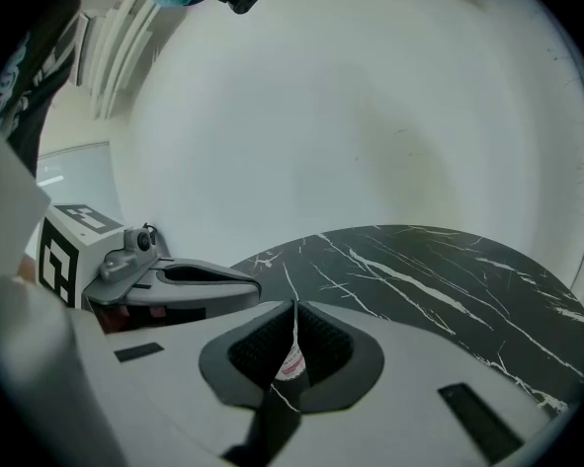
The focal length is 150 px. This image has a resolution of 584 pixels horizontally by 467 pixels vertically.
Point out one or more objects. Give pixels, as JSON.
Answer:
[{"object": "reddish label", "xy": [290, 365]}]

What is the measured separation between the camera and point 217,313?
0.098 metres

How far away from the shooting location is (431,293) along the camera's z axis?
0.510 ft

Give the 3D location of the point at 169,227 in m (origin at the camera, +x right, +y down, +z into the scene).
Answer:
(-1.174, -0.056, 1.203)

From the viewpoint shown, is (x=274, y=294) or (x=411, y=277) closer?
(x=411, y=277)

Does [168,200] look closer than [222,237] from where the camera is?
No

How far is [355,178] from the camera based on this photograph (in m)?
0.430

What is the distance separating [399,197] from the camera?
0.388m

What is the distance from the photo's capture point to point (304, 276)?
310 mm

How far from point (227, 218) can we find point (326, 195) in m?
0.529

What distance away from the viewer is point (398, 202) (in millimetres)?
394

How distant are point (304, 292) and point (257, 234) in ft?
1.586

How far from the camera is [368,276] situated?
0.244 m

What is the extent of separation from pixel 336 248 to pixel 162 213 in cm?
161.9

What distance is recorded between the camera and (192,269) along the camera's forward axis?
13.2 cm

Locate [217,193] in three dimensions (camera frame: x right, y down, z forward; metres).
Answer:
(-0.388, -0.211, 0.720)

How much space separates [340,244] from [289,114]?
0.473 metres

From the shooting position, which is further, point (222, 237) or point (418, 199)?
point (222, 237)
